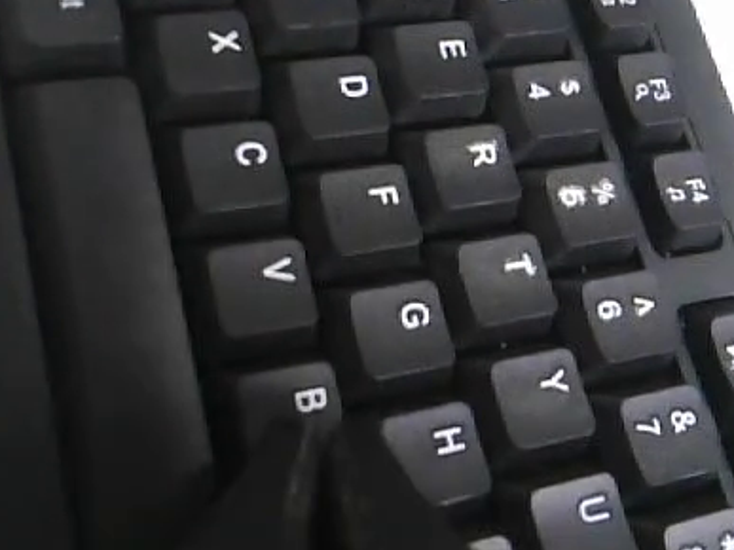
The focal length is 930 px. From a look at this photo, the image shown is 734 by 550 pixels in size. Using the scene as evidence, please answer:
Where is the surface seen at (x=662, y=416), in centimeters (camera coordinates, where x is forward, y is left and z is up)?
(14.7, -4.5, -2.2)

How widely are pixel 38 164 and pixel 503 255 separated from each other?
0.071 m

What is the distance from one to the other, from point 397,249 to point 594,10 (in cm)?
6.2

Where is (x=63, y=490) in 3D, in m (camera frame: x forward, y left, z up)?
(0.120, 0.039, -0.028)

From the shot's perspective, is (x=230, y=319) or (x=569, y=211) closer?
(x=230, y=319)

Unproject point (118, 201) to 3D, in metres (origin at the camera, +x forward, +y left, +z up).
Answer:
(0.130, 0.035, 0.010)

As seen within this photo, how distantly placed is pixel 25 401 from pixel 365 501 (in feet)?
0.177

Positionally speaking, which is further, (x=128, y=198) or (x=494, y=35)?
(x=494, y=35)

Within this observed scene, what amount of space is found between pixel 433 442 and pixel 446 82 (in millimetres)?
59

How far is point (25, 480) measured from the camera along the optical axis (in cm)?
11.9

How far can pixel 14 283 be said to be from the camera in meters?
0.125

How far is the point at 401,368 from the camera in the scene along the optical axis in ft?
0.445

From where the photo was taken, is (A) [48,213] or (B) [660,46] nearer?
(A) [48,213]

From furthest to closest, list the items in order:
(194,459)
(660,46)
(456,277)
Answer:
(660,46) → (456,277) → (194,459)

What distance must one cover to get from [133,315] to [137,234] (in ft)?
0.039

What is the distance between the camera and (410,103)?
5.93 inches

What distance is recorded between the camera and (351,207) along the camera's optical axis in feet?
0.462

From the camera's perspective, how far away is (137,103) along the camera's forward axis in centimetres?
13.6

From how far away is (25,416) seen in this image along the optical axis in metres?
0.121

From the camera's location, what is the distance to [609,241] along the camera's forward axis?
0.155m

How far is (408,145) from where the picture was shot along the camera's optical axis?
149 mm

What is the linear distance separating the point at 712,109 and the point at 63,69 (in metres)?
0.113

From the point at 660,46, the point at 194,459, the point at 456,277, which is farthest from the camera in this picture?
the point at 660,46
